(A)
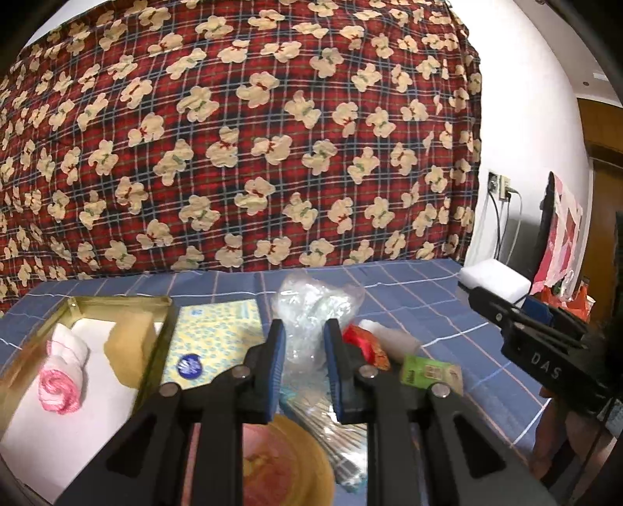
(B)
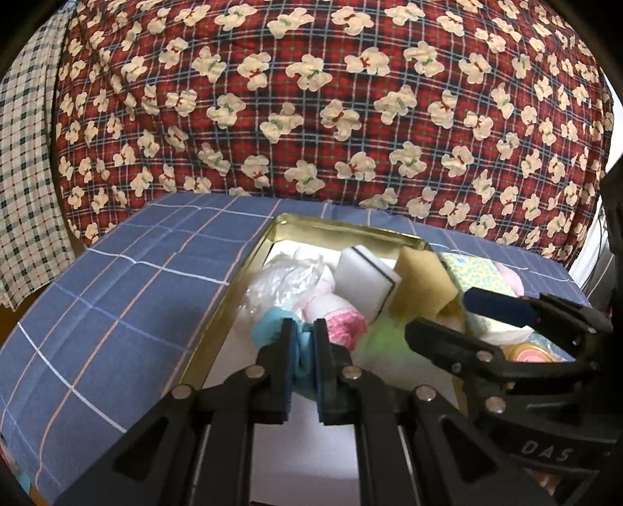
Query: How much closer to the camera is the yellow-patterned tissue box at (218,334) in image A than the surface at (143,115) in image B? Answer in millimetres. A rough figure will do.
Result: 162mm.
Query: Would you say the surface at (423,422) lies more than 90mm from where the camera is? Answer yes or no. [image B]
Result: No.
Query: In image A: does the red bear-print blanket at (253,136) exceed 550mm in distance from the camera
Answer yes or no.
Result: No.
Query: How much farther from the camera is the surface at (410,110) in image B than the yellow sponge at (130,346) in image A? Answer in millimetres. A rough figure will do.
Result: 163mm.
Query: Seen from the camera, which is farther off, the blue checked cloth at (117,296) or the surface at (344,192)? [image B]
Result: The surface at (344,192).
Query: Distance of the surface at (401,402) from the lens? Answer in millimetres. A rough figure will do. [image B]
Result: Approximately 65mm.
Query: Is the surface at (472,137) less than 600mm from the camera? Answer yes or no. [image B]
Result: Yes.
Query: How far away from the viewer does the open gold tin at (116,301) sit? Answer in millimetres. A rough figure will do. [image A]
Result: Approximately 251mm.
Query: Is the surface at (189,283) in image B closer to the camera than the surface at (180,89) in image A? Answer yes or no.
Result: Yes.
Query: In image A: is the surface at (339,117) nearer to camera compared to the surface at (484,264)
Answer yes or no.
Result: No.
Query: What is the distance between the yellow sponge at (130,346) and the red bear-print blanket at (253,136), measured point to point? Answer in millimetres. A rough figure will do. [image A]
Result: Approximately 382mm.
